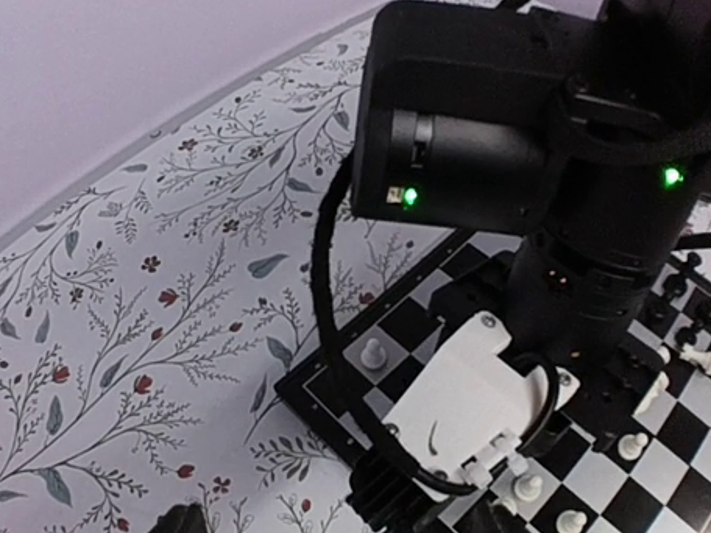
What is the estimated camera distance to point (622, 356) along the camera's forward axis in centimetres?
21.5

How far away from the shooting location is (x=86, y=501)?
302 mm

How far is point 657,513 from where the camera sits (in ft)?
0.857

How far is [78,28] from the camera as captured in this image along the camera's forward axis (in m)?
0.411

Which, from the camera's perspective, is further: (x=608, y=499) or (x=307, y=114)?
(x=307, y=114)

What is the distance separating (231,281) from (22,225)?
9.71 inches

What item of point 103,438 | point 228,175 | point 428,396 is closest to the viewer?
point 428,396

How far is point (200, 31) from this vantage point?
0.512 metres

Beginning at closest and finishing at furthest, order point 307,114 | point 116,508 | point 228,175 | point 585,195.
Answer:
1. point 585,195
2. point 116,508
3. point 228,175
4. point 307,114

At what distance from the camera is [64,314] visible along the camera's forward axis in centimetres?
39.1

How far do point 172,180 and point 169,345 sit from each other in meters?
0.175

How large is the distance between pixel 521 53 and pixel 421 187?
4.8cm

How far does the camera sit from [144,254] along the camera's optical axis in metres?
0.422

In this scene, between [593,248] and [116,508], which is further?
[116,508]

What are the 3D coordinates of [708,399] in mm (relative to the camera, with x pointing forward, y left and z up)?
(298, -238, -90)

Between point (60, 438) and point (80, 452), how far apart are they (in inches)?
0.86

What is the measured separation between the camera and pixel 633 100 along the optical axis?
0.127 m

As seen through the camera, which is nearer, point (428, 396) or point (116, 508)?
point (428, 396)

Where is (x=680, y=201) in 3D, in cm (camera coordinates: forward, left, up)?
(15.0, -10.6, 2.1)

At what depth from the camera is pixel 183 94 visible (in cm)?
54.5

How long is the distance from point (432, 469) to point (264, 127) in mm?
410

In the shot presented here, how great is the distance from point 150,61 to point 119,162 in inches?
4.31

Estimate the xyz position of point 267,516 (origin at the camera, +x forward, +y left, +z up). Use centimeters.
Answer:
(29.6, 5.3, -15.2)
